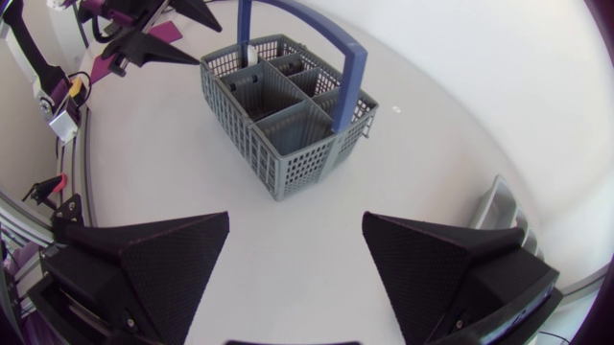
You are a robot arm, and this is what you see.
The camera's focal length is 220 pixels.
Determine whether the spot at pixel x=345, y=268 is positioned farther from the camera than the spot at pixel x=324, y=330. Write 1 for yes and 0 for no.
1
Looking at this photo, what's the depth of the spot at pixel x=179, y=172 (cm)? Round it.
30 centimetres
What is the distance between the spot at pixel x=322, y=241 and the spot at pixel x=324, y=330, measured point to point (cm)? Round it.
12 centimetres
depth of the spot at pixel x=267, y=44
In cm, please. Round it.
33 centimetres
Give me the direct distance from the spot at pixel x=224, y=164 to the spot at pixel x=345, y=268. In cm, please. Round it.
23 centimetres
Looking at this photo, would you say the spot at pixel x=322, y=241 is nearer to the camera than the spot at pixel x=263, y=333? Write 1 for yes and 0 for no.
0
